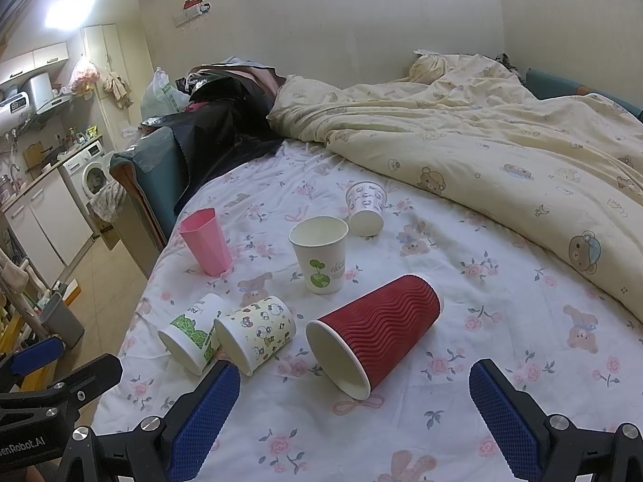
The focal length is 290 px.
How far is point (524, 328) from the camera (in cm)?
28.0
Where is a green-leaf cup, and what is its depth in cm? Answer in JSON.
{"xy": [192, 333], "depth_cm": 27.0}
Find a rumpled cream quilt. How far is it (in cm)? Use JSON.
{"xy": [531, 166], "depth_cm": 40.5}
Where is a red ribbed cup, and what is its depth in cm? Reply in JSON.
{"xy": [373, 331], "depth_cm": 23.7}
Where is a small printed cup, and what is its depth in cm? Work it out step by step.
Location: (366, 206)
Endpoints: (347, 210), (384, 207)
Span in pixels = sqrt((384 - 347)^2 + (210 - 207)^2) = 37 px
Real span: about 5.6 cm
Distance = focal length * real span / span in pixels = 290 * 5.6 / 37 = 43.9 cm
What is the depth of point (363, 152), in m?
0.593
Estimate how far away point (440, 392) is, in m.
0.255
